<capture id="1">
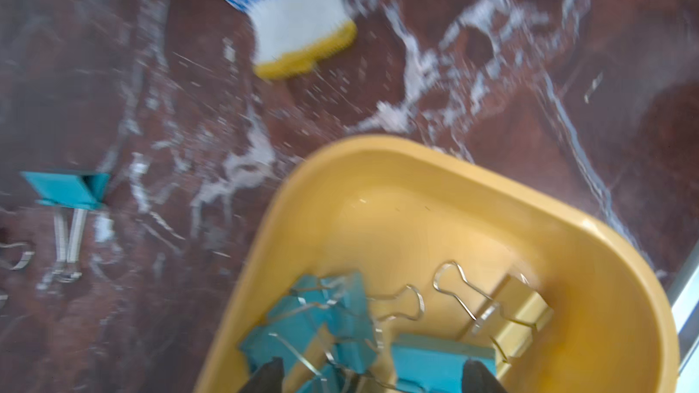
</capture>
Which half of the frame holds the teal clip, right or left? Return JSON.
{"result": "left"}
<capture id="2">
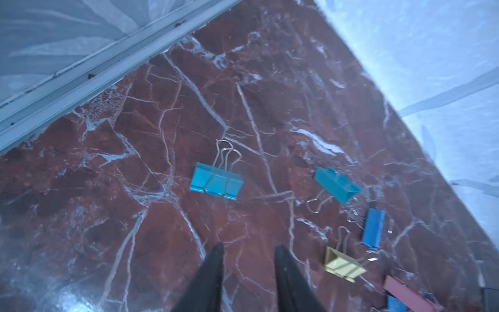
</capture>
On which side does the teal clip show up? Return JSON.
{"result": "right"}
